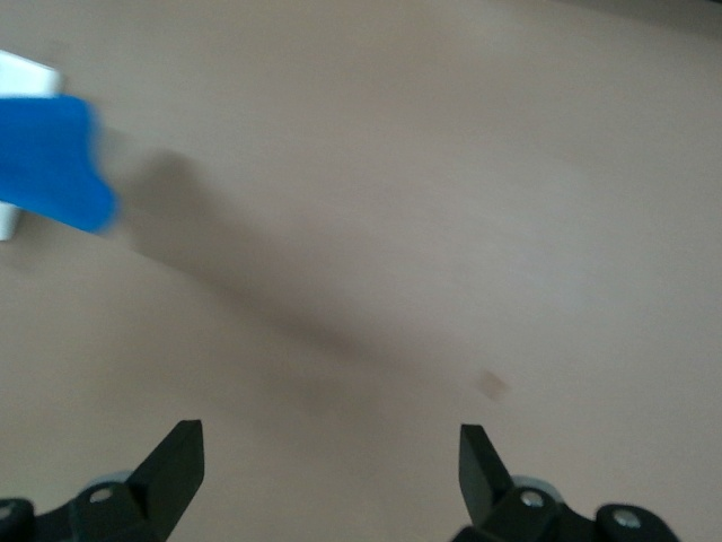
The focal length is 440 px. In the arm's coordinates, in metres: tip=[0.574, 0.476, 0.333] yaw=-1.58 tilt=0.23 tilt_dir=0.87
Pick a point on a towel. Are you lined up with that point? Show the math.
Towel: at (51, 180)
Spot straight below the gripper: (403, 332)
Error right in the picture: about -0.304 m
Error up in the picture: about 0.152 m
Picture right, in the arm's axes = (cos(yaw), sin(yaw)) = (cos(-1.58), sin(-1.58)) = (-0.009, -1.000)
Picture up, in the arm's axes = (-sin(yaw), cos(yaw)) = (1.000, -0.009)
Move = error right * picture right + error up * picture up = -0.304 * (-0.009, -1.000) + 0.152 * (1.000, -0.009) = (0.155, 0.303) m
New position = tip + move = (0.574, 0.476) + (0.155, 0.303) = (0.729, 0.779) m
Length of the move = sqrt(0.155^2 + 0.303^2) = 0.340 m
Lined up (within 0.02 m)? 0.340 >= 0.02, so no
